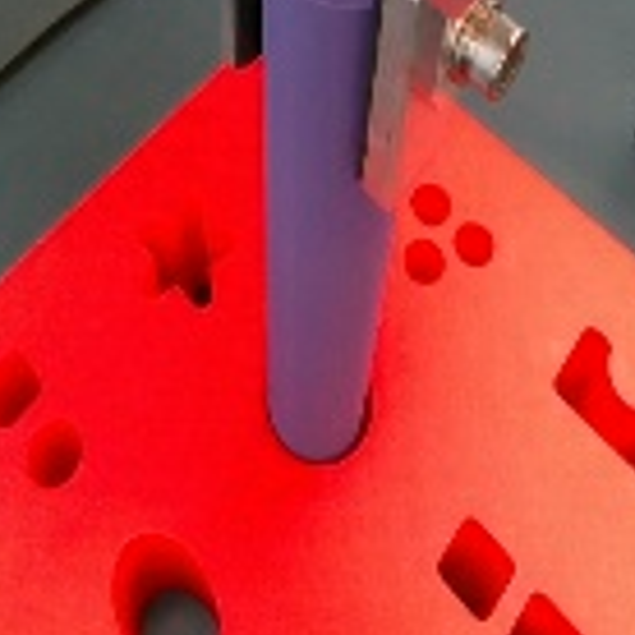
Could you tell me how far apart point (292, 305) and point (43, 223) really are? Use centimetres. 18.8
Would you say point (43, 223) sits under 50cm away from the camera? Yes.
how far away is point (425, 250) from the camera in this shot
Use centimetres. 27.1
